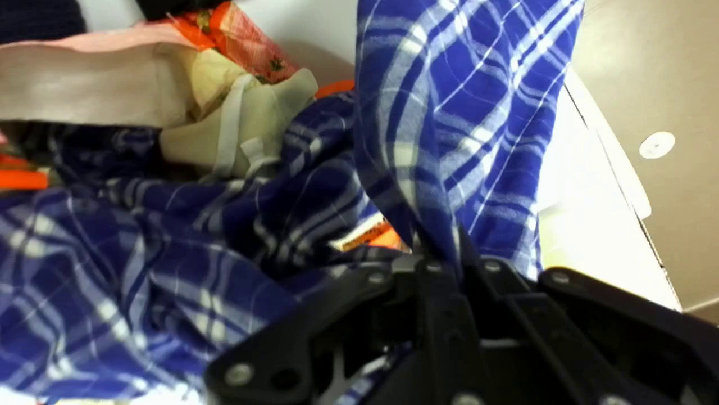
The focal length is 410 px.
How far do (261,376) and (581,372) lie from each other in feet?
0.203

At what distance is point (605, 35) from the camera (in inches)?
56.99

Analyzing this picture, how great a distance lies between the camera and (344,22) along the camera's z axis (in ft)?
1.317

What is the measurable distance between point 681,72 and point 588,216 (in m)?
1.444

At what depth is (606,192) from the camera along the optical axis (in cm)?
51.2

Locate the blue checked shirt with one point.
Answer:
(477, 141)

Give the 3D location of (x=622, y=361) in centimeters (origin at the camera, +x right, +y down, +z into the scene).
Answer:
(6.6, 4.0, 10.5)

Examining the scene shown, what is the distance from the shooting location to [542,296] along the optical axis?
0.105 metres

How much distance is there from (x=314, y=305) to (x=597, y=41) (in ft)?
5.588

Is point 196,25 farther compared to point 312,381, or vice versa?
point 196,25

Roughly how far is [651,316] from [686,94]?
75.48 inches

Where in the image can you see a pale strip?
[230, 124]

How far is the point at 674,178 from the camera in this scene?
1759mm

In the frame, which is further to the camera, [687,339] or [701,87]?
[701,87]

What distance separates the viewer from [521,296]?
10.5 centimetres

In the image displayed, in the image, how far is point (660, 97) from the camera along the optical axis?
62.01 inches

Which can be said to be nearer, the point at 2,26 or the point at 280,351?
the point at 280,351

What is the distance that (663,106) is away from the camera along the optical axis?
159.4 centimetres

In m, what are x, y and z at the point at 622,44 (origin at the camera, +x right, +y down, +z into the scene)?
(0.923, -0.567, 1.467)
